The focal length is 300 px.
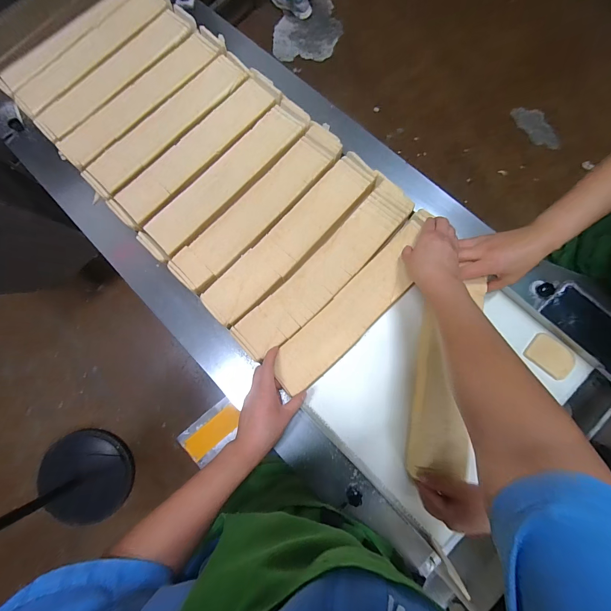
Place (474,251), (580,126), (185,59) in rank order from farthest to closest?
(580,126) > (185,59) > (474,251)

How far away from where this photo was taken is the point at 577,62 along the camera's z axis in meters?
1.499

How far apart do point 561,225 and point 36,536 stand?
2.326 m

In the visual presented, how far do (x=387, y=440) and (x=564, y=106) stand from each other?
6.775ft

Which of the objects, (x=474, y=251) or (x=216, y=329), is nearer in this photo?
(x=474, y=251)

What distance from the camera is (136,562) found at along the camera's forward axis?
30.1 centimetres

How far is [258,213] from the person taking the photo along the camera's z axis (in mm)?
539

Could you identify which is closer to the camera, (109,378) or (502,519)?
(502,519)

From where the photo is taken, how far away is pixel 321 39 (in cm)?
167.7

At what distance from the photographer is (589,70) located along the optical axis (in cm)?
147.4

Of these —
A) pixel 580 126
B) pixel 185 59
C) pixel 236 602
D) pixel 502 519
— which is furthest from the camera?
pixel 580 126

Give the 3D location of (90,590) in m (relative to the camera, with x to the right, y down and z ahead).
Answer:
(-0.190, 0.253, 0.268)

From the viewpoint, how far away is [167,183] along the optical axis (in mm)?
565

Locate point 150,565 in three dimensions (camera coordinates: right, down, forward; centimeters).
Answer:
(-15.6, 26.2, 30.4)

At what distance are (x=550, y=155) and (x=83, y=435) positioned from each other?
2671mm

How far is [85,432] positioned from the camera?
130.6 centimetres

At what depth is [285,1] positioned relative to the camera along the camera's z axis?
5.395 ft

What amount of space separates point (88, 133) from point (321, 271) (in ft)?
1.805

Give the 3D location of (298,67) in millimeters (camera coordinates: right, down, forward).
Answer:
(-43, -1363, 1730)

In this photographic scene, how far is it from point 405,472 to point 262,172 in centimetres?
57.6

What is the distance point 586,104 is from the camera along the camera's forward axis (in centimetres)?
151.6

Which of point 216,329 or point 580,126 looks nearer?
point 216,329

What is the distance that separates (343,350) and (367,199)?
0.889 ft
